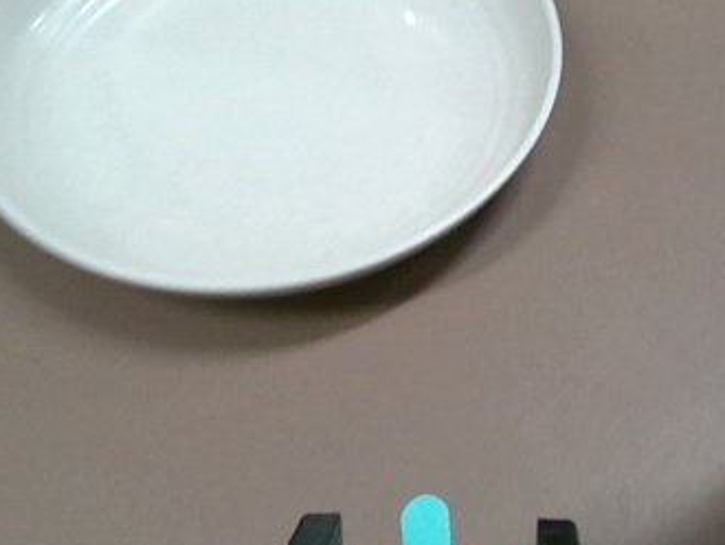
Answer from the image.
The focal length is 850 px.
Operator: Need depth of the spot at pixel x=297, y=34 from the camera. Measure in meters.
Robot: 0.324 m
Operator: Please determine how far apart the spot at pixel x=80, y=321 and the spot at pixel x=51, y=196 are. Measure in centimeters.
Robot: 4.2 cm
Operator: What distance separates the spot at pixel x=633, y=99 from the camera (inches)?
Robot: 11.8 in
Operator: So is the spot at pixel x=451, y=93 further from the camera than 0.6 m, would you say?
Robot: no
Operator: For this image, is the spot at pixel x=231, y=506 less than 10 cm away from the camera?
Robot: no
